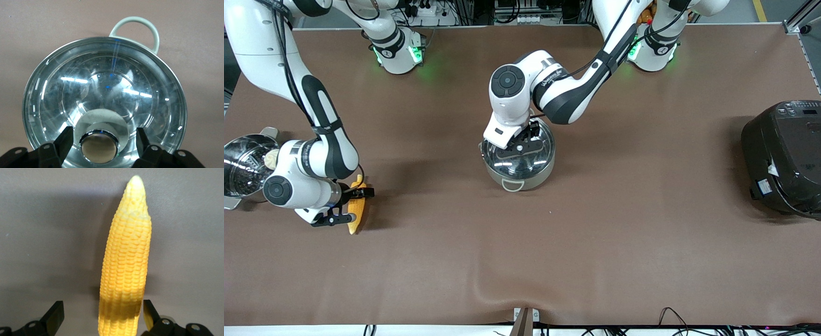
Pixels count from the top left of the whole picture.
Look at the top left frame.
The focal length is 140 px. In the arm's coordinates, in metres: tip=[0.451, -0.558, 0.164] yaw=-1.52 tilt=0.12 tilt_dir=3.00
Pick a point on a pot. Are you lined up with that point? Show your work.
Pot: pixel (35, 105)
Where the gripper would land: (104, 136)
Gap right in the image ≈ -0.107 m
Gap up in the image ≈ 0.025 m
Image right, in the arm's axes = (cos(yaw), sin(yaw)) = (cos(-1.52), sin(-1.52)) = (0.051, -0.999)
Image up, in the arm's axes = (-sin(yaw), cos(yaw)) = (0.999, 0.051)
Move = gap right × image right + gap up × image up = -0.107 × (0.051, -0.999) + 0.025 × (0.999, 0.051) = (0.020, 0.108) m
Target = tip + move = (0.451, -0.558) + (0.020, 0.108) = (0.471, -0.450) m
Length of the move = √(0.020² + 0.108²) = 0.110 m
Lined up (within 0.02 m)? 0.110 ≥ 0.02, so no
